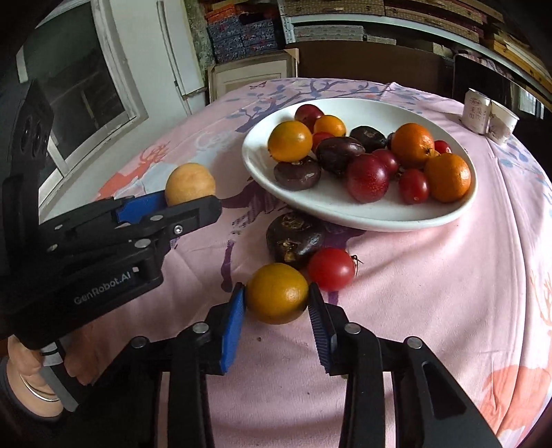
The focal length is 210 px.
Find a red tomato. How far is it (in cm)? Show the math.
Location: (331, 269)
Endpoints: (311, 257), (353, 280)
Size in the image = √((353 − 311)² + (280 − 257)²) = 48 px
Real size ≈ 3.0 cm
Depth = focal length × real size / size in the image = 210 × 3.0 / 48 = 13.1 cm
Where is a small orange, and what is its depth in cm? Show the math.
Location: (276, 293)
Endpoints: (246, 293), (308, 293)
Size in the image = 308 − 246 = 62 px
Real size ≈ 3.4 cm
Depth = focal length × real size / size in the image = 210 × 3.4 / 62 = 11.5 cm
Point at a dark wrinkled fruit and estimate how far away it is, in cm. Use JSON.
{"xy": [293, 239], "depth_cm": 14.0}
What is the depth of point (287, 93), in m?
0.430
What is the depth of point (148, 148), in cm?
34.9
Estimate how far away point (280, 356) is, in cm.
11.2
